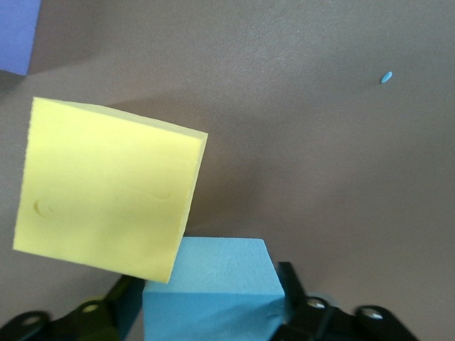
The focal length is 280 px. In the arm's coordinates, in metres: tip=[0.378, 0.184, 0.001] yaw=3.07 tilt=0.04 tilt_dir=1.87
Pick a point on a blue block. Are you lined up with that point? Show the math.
Blue block: at (214, 291)
Where the gripper would land: (211, 271)
Error right in the picture ≈ 0.003 m
Error up in the picture ≈ 0.014 m, after correcting for the viewing angle (in raw pixels, the point is below the landing spot)
Picture right, in the arm's axes = (cos(yaw), sin(yaw)) = (cos(3.07), sin(3.07)) = (-0.997, 0.072)
Picture up, in the arm's axes = (-sin(yaw), cos(yaw)) = (-0.072, -0.997)
Move = error right · picture right + error up · picture up = 0.003 · (-0.997, 0.072) + 0.014 · (-0.072, -0.997) = (-0.004, -0.014) m
Target = tip + move = (0.378, 0.184) + (-0.004, -0.014) = (0.374, 0.170) m
Length of the move = √((-0.004)² + (-0.014)²) = 0.015 m
Lined up (within 0.02 m)? 0.015 < 0.02, so yes
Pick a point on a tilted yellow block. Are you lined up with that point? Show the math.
Tilted yellow block: at (107, 192)
Where the gripper would land: (211, 271)
Error right in the picture ≈ -0.035 m
Error up in the picture ≈ 0.061 m
Picture right, in the arm's axes = (cos(yaw), sin(yaw)) = (cos(3.07), sin(3.07)) = (-0.997, 0.072)
Picture up, in the arm's axes = (-sin(yaw), cos(yaw)) = (-0.072, -0.997)
Move = error right · picture right + error up · picture up = -0.035 · (-0.997, 0.072) + 0.061 · (-0.072, -0.997) = (0.031, -0.063) m
Target = tip + move = (0.378, 0.184) + (0.031, -0.063) = (0.409, 0.121) m
Length of the move = √(0.031² + (-0.063)²) = 0.070 m
Lined up (within 0.02 m)? 0.070 ≥ 0.02, so no
